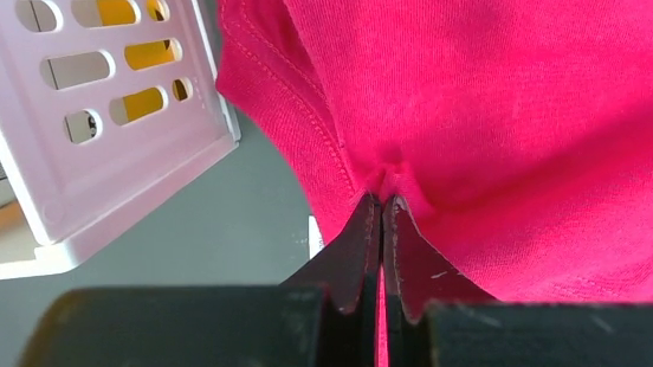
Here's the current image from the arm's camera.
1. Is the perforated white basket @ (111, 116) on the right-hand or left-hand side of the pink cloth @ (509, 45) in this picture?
left
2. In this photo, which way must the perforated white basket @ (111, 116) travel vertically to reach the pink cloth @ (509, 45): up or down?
up
